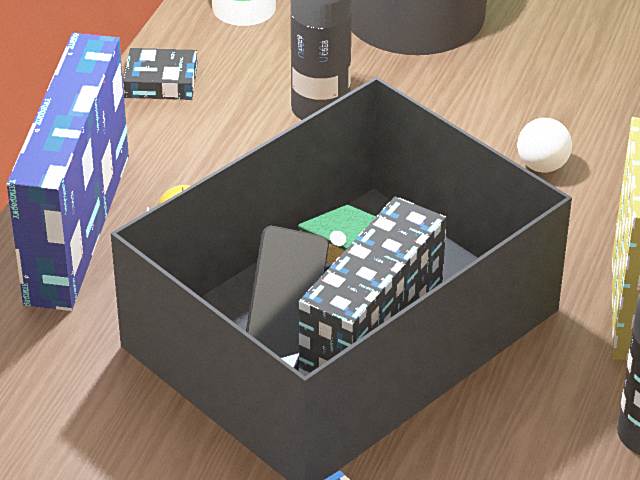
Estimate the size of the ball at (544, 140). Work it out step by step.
Real span ≈ 6.5 cm
Endpoints: (544, 118), (544, 171)
Span in the image = 171 − 118 = 53 px
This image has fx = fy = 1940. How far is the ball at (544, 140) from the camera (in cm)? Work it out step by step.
Depth = focal length × real span ÷ span in the image = 1940 × 6.5 ÷ 53 = 237.9 cm
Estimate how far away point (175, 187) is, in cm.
228.9
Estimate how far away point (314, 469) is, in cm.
199.6
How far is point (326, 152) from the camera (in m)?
2.260
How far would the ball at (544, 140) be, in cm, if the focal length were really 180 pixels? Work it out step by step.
Depth = focal length × real span ÷ span in the image = 180 × 6.5 ÷ 53 = 22.1 cm
